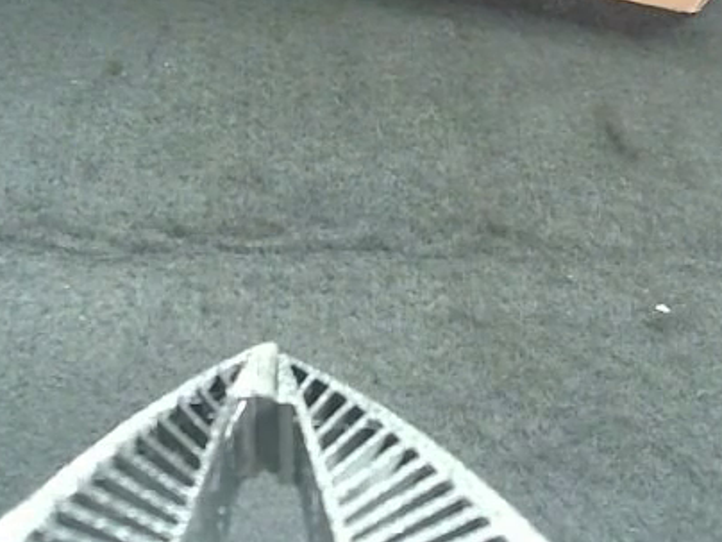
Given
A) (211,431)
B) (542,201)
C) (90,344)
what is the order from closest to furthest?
(211,431)
(90,344)
(542,201)

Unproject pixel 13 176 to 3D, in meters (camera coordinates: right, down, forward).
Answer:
(-0.090, -0.024, 0.206)

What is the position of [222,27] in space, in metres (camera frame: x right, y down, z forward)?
(-0.043, -0.075, 0.248)

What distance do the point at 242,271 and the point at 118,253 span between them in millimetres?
31

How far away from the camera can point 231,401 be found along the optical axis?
0.114 metres

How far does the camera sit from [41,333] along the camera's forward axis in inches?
7.44

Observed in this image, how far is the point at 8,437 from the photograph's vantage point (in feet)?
0.579

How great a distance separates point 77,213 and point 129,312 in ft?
0.102

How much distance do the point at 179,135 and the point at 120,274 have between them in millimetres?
47

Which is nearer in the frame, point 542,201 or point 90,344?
point 90,344

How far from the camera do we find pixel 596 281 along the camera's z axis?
0.767ft

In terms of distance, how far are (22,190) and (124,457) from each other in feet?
0.429

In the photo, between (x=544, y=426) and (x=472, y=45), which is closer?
(x=544, y=426)

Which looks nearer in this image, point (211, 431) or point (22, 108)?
point (211, 431)

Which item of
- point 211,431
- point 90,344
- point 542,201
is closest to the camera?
point 211,431

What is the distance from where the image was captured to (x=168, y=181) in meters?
0.217

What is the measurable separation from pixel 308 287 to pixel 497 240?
5.8 cm

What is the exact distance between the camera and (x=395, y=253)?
223 millimetres

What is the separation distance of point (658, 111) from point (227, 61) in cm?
14.2

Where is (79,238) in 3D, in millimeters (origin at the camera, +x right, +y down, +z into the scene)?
(-71, -8, 203)

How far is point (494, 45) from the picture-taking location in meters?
0.270

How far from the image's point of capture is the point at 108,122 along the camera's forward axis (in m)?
0.221

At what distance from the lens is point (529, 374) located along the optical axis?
21.5 centimetres
